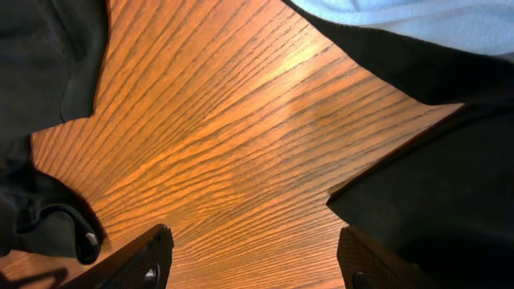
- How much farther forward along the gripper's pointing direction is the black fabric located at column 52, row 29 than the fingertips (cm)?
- 16.8 centimeters
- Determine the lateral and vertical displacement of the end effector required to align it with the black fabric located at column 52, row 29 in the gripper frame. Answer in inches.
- left by 6.9 inches and up by 2.7 inches
